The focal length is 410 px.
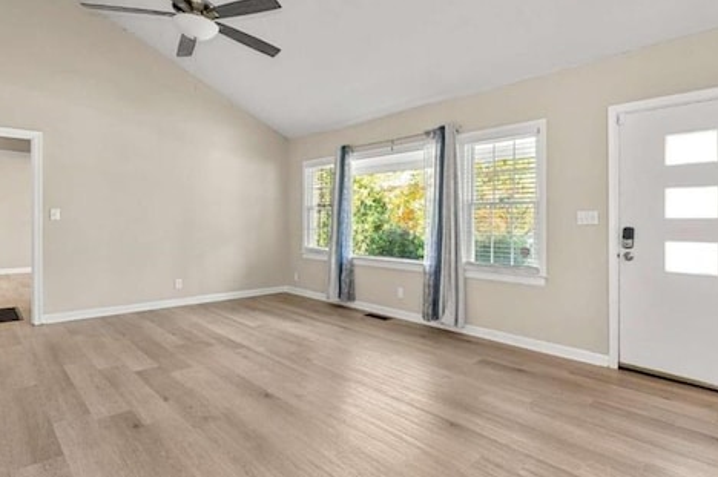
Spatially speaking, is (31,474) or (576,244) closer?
(31,474)

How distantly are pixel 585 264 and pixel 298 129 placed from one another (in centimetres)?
459

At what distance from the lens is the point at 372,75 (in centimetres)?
454

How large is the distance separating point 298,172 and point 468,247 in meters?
3.43

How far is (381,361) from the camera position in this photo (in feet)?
11.7

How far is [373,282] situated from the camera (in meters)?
5.53

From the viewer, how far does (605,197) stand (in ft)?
10.8

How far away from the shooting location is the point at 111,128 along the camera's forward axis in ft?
17.4

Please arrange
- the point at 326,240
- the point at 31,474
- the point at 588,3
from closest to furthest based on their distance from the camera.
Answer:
1. the point at 31,474
2. the point at 588,3
3. the point at 326,240

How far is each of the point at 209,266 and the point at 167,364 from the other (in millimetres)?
2809

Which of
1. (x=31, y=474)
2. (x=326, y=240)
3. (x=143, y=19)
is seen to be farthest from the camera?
(x=326, y=240)

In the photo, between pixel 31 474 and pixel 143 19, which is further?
pixel 143 19

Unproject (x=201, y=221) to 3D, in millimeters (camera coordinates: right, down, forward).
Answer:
(-2250, -252, 6108)

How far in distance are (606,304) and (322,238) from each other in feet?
13.7

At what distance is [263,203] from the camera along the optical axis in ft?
22.2

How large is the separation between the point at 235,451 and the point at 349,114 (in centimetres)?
434

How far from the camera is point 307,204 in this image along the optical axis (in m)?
6.67

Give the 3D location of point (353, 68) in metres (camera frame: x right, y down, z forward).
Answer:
(-0.05, -1.89, 4.52)

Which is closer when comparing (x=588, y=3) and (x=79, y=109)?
(x=588, y=3)

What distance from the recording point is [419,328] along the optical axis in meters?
4.63

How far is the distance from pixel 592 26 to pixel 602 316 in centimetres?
230

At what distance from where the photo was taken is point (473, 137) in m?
4.23

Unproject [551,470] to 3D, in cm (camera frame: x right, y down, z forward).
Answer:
(92, 110, 196)
